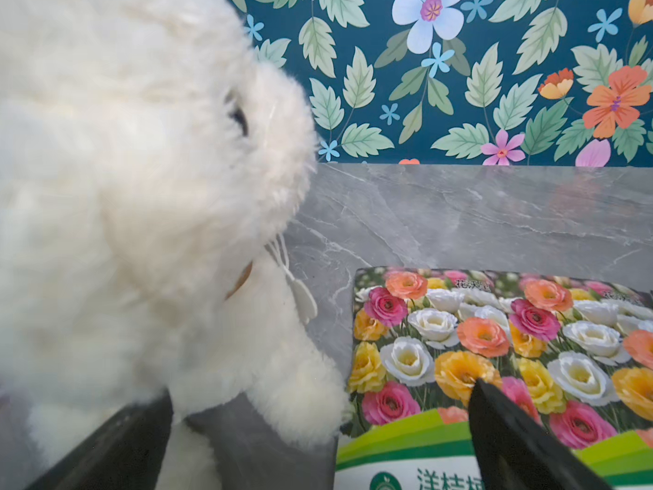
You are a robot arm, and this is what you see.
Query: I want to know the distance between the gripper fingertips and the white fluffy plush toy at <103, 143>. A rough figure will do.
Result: 9 centimeters
